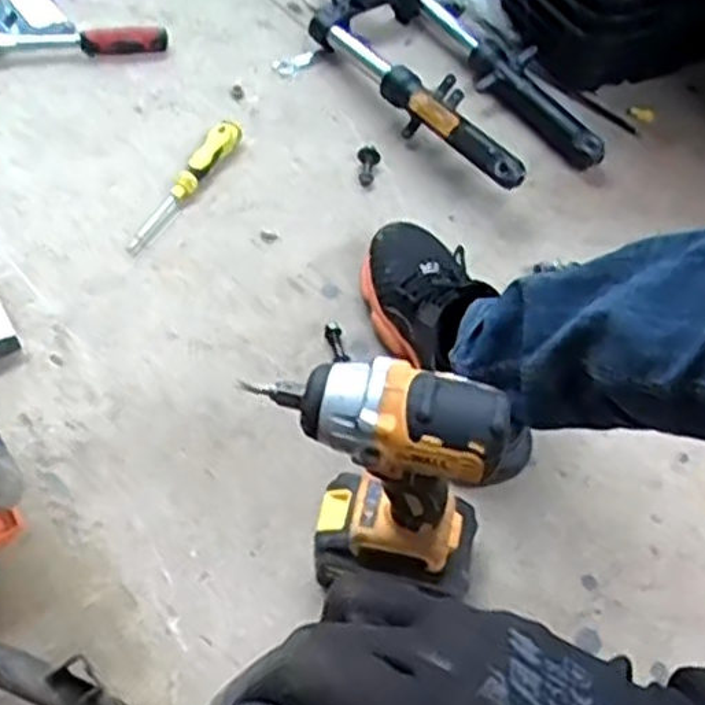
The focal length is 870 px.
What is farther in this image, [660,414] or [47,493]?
[47,493]

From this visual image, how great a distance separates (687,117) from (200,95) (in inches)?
24.08

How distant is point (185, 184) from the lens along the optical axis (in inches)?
37.23

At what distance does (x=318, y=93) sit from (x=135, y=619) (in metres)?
0.654

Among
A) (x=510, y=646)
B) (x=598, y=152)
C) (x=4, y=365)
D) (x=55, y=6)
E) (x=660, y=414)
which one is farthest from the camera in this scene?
(x=55, y=6)

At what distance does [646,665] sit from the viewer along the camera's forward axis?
2.292 feet

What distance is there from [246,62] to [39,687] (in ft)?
2.595

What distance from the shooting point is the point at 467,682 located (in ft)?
0.753

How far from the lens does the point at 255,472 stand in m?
0.778

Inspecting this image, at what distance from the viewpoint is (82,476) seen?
0.770 meters

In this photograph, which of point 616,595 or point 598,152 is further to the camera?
point 598,152

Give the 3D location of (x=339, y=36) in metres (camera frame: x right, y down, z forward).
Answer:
(-0.016, -0.391, 1.069)

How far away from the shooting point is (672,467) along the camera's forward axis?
79.4 cm

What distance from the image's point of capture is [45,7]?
1.115 m

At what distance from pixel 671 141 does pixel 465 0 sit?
1.111 feet

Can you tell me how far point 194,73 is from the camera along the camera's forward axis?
1.083 m

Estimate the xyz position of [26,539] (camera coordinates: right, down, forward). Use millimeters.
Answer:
(-271, 155, 734)

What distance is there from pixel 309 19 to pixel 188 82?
0.190m

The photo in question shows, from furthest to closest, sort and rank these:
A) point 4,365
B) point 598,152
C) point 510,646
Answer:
point 598,152, point 4,365, point 510,646

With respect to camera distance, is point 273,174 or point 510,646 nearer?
point 510,646

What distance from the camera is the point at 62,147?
3.294 feet

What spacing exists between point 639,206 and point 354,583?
2.711 feet

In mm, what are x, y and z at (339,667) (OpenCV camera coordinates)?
(-3, 82, 231)
